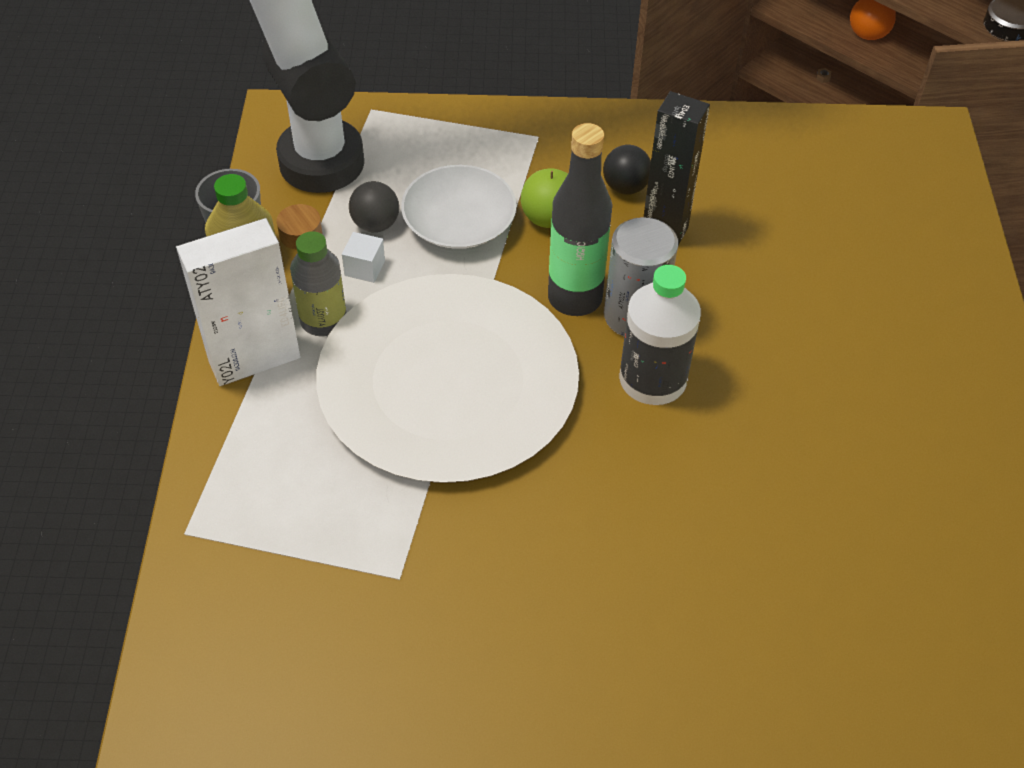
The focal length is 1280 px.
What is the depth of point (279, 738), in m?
1.086
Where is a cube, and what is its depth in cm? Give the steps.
Position in the image: (363, 257)
Edges: (358, 278), (368, 235)
Size in pixels = √((368 − 358)² + (278 − 235)²) = 44 px
True size ≈ 4.8 cm
Depth = focal length × true size / size in pixels = 1280 × 4.8 / 44 = 139.6 cm
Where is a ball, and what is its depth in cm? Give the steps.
Position in the image: (373, 206)
Edges: (356, 189), (391, 224)
Size in pixels = √((391 − 356)² + (224 − 189)²) = 49 px
True size ≈ 5.4 cm
Depth = focal length × true size / size in pixels = 1280 × 5.4 / 49 = 141.1 cm
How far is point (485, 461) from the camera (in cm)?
124.2
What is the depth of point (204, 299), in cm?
120.6
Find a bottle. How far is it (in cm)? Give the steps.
Position in the image: (659, 338)
Edges: (626, 328), (694, 341)
Size in pixels = √((694 − 626)² + (341 − 328)²) = 69 px
True size ≈ 6.6 cm
Depth = focal length × true size / size in pixels = 1280 × 6.6 / 69 = 122.4 cm
